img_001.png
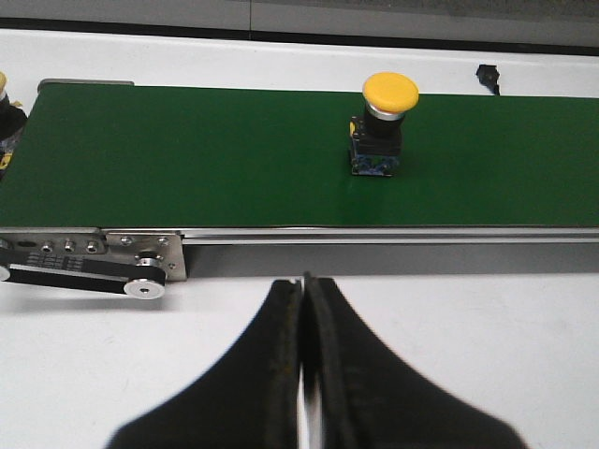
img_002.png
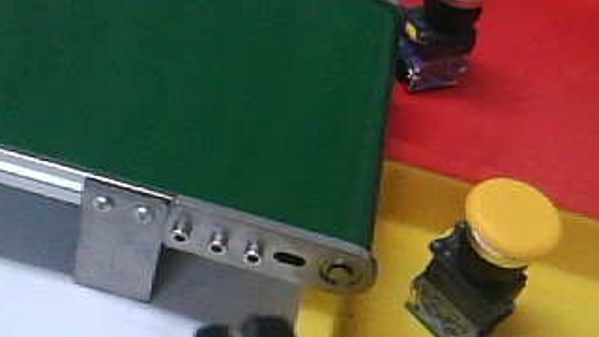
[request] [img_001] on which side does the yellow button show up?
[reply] right
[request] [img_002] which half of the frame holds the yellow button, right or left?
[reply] right
